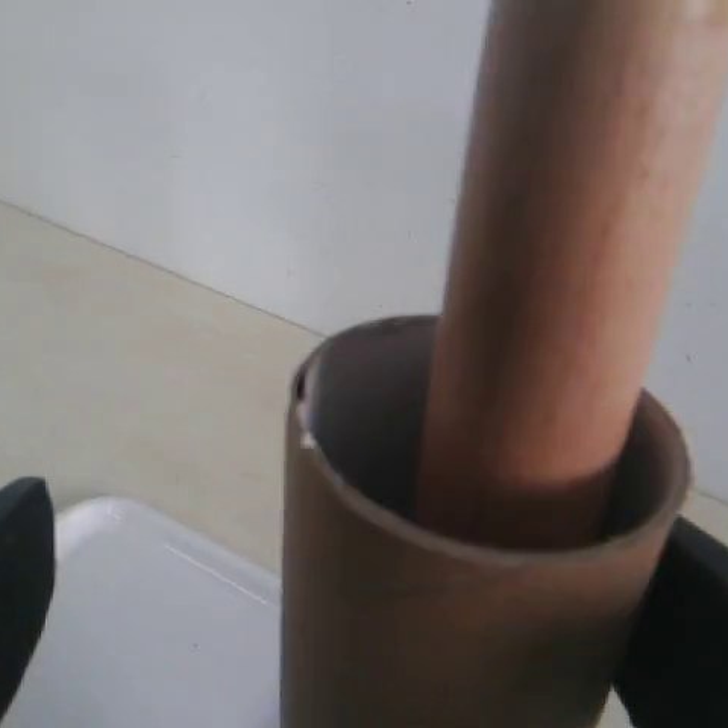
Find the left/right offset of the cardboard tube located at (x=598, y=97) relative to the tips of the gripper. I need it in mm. 25 to the right
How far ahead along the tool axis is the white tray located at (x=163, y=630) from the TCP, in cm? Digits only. 20.2
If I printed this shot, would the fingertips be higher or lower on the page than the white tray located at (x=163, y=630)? higher
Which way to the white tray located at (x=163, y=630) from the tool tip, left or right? left
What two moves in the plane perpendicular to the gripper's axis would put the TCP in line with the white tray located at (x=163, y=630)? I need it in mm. 82 to the left, 201 down
